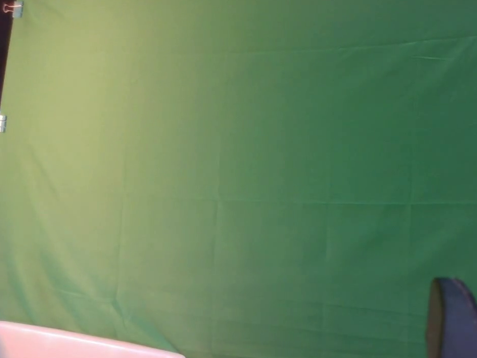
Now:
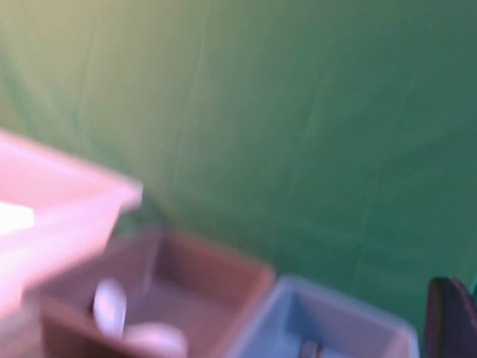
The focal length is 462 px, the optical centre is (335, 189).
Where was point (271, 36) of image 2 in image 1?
[277, 184]
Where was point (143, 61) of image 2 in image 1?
[169, 233]
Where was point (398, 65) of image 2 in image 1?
[396, 181]
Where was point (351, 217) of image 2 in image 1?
[390, 334]
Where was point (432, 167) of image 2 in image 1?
[455, 267]
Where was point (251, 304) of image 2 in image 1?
out of view
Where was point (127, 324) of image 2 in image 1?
out of view
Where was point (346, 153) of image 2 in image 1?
[369, 272]
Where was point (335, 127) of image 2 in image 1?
[353, 250]
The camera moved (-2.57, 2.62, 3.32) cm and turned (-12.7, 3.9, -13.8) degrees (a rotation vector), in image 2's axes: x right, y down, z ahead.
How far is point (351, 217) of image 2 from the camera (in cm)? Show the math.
In image 1: (390, 334)
Lens distortion: small
Without the rotation = (390, 334) rotated by (12.7, -3.9, 13.8) degrees = (334, 232)
Shift in x = 334 - 351 = -17 px
Pixels from centre = 334 - 335 = -1 px
Depth = (focal length * move right - pixels from centre * move ahead) / shift = (462 * (-2.57) - (-1) * 3.32) / (-17) = (-1187.34 - (-3.32)) / (-17) = -1184.02 / (-17) = 69.6 cm
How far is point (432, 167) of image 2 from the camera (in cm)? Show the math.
In image 1: (455, 267)
Lens distortion: small
Without the rotation = (455, 267) rotated by (12.7, -3.9, 13.8) degrees = (411, 186)
Shift in x = 411 - 432 = -21 px
Pixels from centre = 411 - 335 = 76 px
Depth = (focal length * move right - pixels from centre * move ahead) / shift = (462 * (-2.57) - 76 * 3.32) / (-21) = (-1187.34 - 252.32) / (-21) = -1439.66 / (-21) = 68.6 cm
